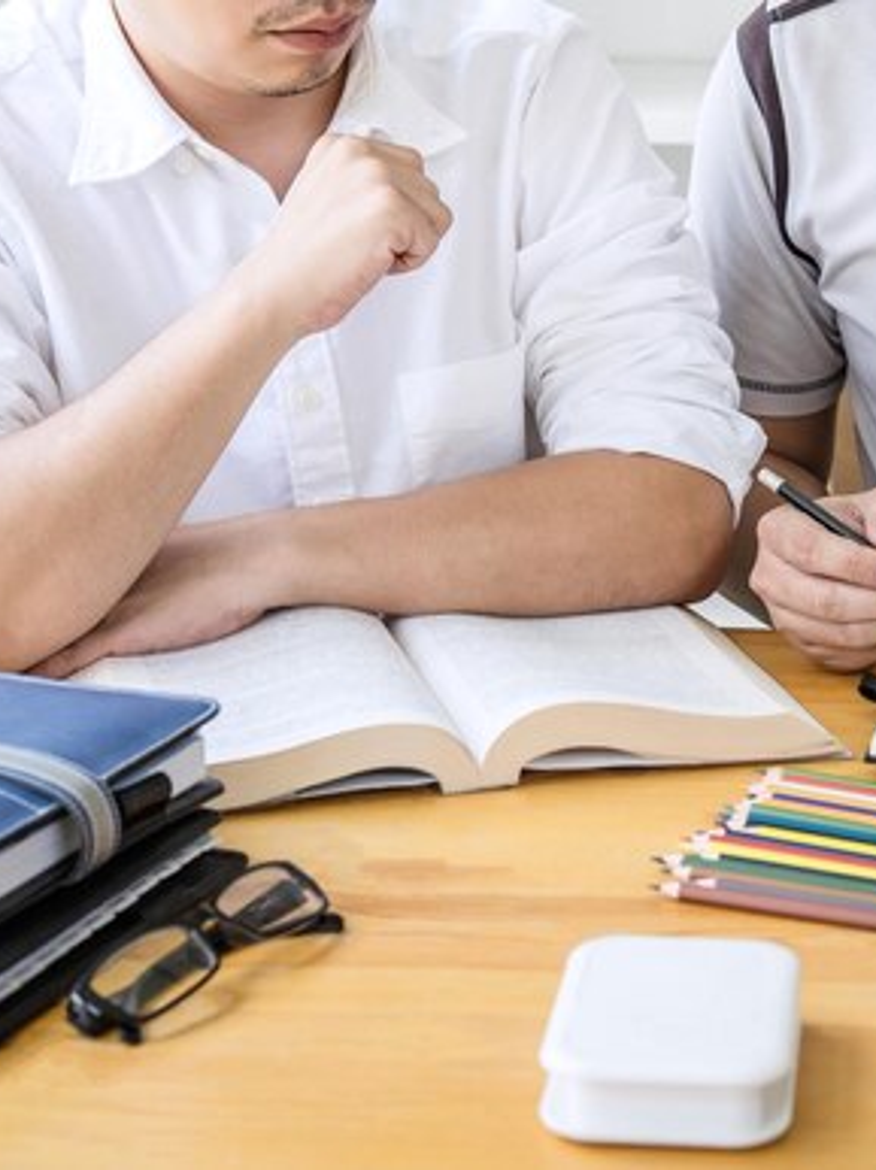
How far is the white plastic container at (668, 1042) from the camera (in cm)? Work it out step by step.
Endpoints: (540, 1042), (801, 1042)
Real size ≈ 10.1 cm
Apparent size = 801 − 540 = 261 px
Focal length ≈ 2310 px
Distance = focal length × real size ÷ apparent size = 2310 × 10.1 ÷ 261 = 89.4 cm
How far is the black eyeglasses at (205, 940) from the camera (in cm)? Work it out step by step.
Endpoints: (70, 1023), (321, 885)
Real size ≈ 12.8 cm
Apparent size = √((321 − 70)² + (1023 − 885)²) = 286 px
Distance = focal length × real size ÷ apparent size = 2310 × 12.8 ÷ 286 = 103.4 cm
